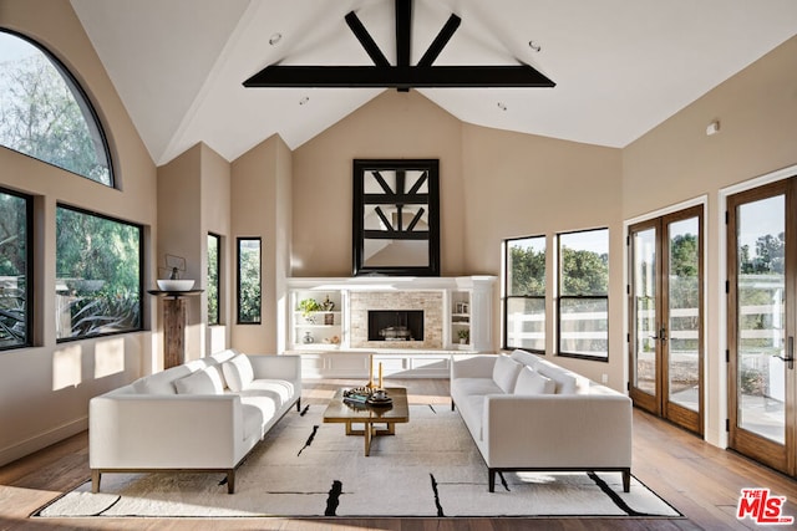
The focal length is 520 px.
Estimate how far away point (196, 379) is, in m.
4.13
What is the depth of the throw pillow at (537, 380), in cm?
404.9
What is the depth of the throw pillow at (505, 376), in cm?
496.1
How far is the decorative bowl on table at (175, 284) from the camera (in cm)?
542.6
